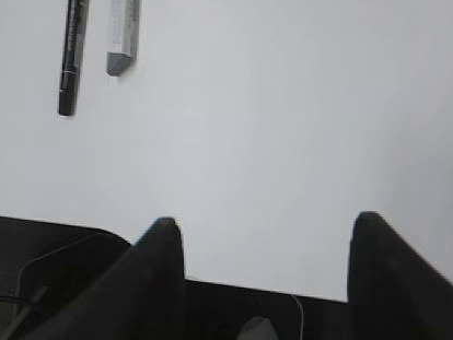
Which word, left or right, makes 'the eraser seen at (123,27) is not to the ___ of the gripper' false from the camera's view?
left
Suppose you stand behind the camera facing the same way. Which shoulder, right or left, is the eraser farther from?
right
